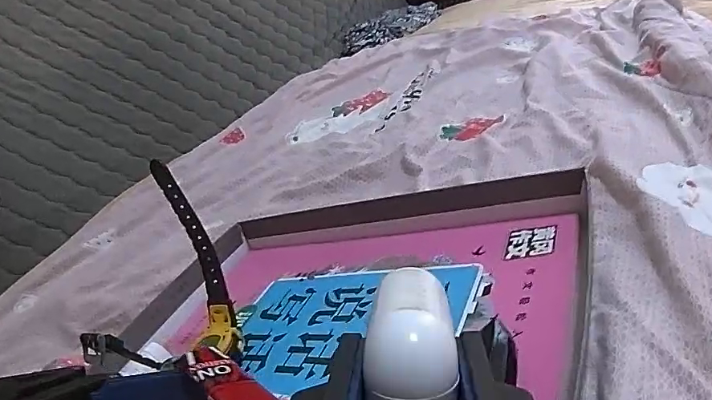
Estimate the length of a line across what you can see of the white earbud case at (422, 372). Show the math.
Actual size: about 2.1 cm
Endpoints: (364, 375), (458, 371)
Apparent size = sqrt((458 - 364)^2 + (375 - 371)^2) = 94 px
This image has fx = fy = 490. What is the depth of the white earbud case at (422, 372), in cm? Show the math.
Depth = focal length * actual size / apparent size = 490 * 2.1 / 94 = 10.9 cm
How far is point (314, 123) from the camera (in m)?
0.738
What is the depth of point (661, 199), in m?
0.283
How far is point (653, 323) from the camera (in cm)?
20.8
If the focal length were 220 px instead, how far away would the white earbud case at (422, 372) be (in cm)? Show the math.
Depth = focal length * actual size / apparent size = 220 * 2.1 / 94 = 4.9 cm
